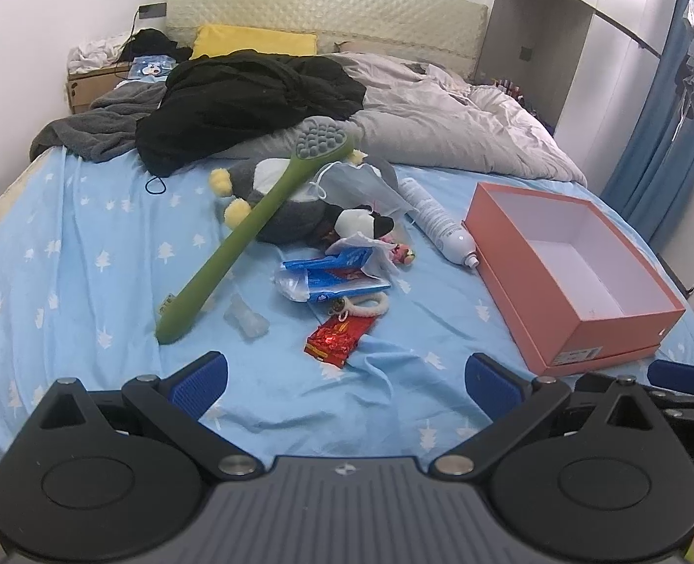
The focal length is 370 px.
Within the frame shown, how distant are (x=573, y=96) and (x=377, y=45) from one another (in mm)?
1186

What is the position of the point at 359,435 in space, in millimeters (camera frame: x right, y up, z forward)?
(13, -165, 370)

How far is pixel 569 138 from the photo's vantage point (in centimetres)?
183.6

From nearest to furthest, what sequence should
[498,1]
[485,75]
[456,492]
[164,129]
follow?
[456,492], [164,129], [498,1], [485,75]

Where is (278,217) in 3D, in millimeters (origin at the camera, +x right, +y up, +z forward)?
(-101, 94, 526)

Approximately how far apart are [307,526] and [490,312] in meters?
0.542

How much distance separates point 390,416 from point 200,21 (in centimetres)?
208.3

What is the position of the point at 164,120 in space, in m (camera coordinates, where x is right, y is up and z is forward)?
(-0.394, 0.343, 0.665)

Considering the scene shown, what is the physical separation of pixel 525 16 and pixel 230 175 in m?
2.238

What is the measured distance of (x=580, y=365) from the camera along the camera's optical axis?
43.8cm

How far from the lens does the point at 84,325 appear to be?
39.2cm

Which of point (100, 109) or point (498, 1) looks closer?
point (100, 109)

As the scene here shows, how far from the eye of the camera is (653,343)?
463 mm

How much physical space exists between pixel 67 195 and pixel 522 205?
93.1cm

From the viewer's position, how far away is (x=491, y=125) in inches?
43.34

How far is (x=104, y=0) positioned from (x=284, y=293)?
2.078 m

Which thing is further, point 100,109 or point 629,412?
point 100,109

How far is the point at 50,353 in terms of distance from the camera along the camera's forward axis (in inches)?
13.42

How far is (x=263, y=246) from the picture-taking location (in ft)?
1.848

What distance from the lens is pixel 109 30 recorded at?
1.343 metres

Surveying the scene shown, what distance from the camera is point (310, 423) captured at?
371mm

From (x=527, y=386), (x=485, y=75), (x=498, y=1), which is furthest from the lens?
(x=485, y=75)

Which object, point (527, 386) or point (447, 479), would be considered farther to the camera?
point (527, 386)
